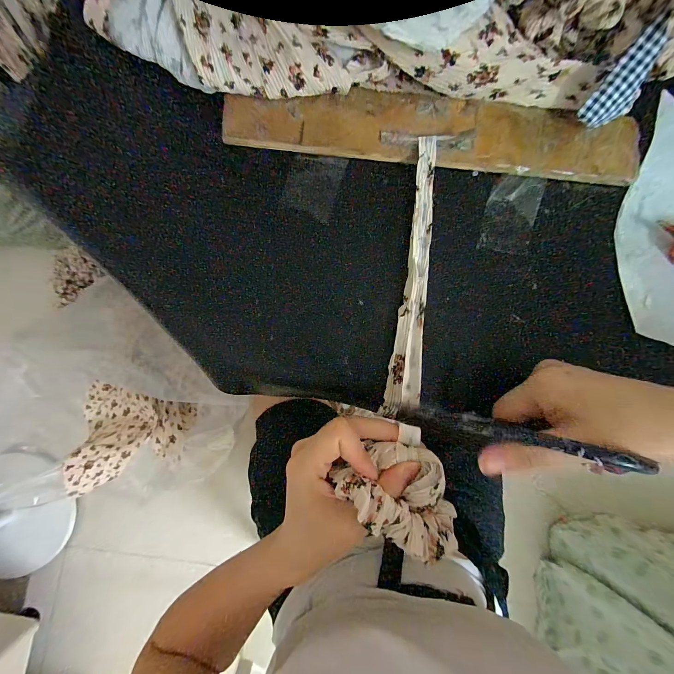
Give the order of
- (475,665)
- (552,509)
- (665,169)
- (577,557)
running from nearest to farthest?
1. (475,665)
2. (665,169)
3. (577,557)
4. (552,509)

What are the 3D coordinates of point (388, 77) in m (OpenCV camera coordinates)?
(0.046, -0.232, 0.265)

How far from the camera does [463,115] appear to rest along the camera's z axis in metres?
0.261

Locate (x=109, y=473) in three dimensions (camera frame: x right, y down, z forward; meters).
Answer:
(-0.474, 0.284, 0.615)

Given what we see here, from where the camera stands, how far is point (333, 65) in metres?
0.235

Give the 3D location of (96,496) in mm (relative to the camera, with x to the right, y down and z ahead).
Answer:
(-773, 512, 953)

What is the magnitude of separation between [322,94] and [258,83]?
0.053 metres

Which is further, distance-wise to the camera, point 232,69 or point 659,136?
point 659,136

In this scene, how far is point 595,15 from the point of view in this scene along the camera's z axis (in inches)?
8.69

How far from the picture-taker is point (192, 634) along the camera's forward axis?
257 millimetres

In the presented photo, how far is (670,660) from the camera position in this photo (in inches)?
24.87

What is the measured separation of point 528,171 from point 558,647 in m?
1.377

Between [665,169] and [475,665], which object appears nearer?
[475,665]

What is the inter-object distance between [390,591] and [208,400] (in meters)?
0.524

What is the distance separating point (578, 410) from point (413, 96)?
0.282 metres

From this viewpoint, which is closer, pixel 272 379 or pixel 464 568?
pixel 272 379

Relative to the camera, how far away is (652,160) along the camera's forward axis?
268 mm

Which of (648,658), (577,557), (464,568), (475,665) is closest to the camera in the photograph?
(475,665)

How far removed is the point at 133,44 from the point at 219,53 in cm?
8.3

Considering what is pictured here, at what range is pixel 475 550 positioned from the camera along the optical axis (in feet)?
1.312

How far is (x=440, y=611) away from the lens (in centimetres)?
26.8

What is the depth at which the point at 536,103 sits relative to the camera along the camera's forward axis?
26.1cm

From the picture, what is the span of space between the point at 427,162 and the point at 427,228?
0.058 metres
